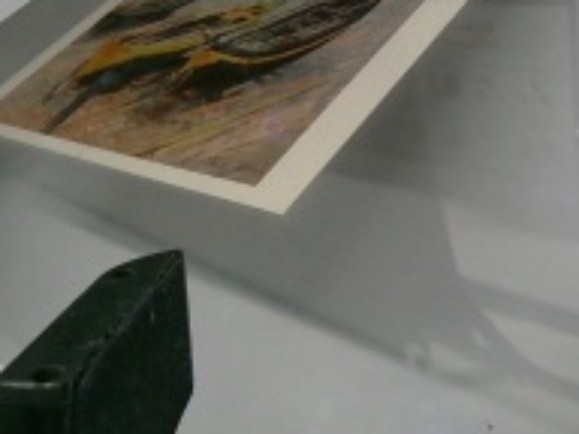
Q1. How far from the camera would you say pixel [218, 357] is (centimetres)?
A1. Somewhere near 19.1 cm.

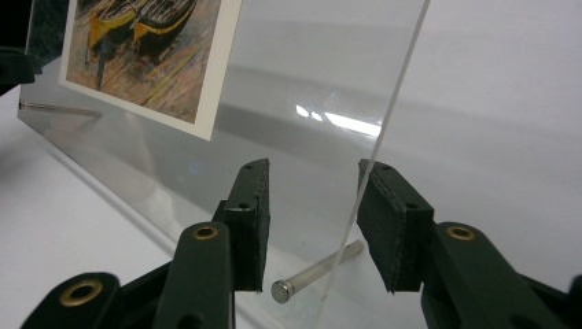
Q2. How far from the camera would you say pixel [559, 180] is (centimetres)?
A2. Somewhere near 15.1 cm.

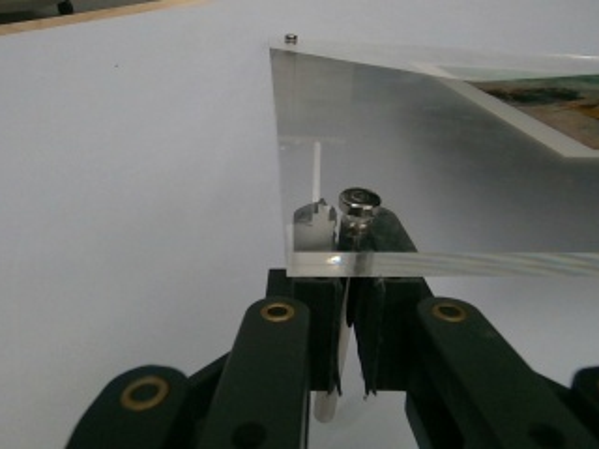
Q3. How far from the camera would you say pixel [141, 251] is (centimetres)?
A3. Somewhere near 15.7 cm.

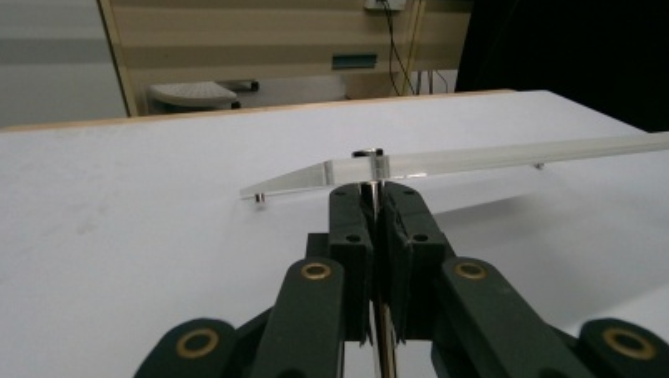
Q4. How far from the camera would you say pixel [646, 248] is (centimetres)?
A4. Somewhere near 28.7 cm.

